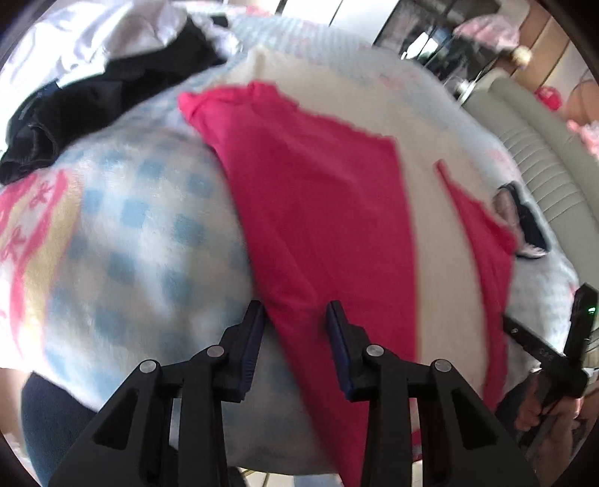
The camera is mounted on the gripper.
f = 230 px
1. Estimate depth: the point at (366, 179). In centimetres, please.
19.9 centimetres.
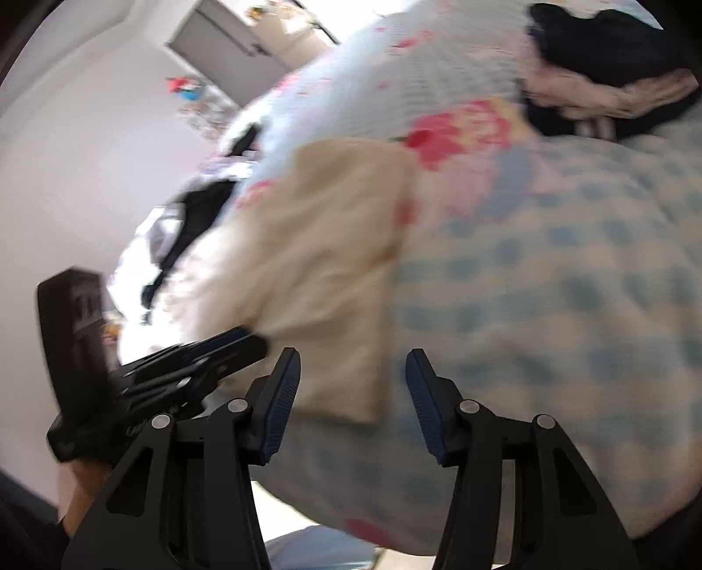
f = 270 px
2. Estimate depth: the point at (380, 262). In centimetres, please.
16.1 centimetres.
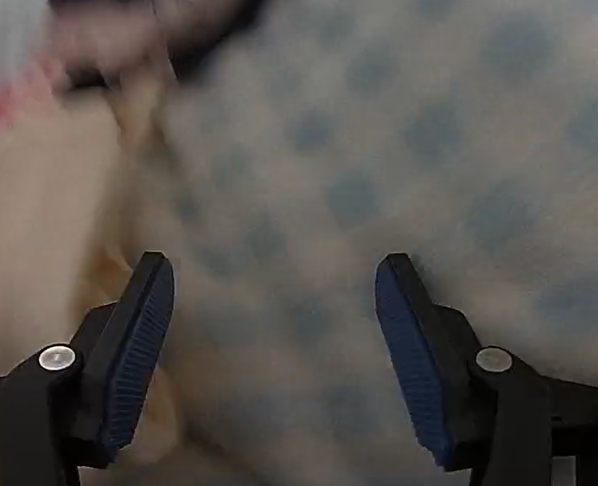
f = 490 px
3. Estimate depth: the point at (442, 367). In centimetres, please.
8.6 centimetres.
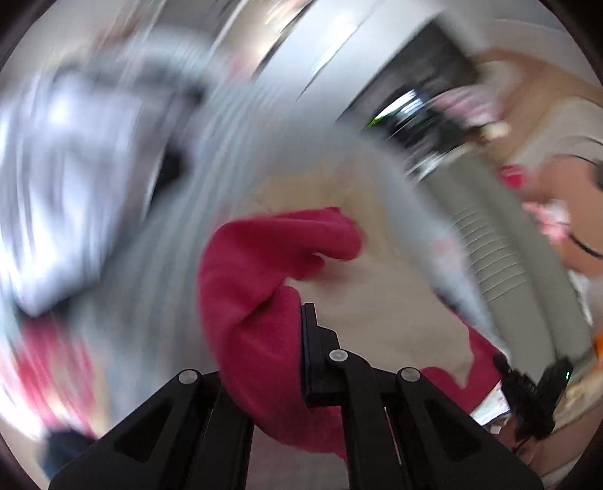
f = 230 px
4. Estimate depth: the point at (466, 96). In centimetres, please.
124.5 centimetres.
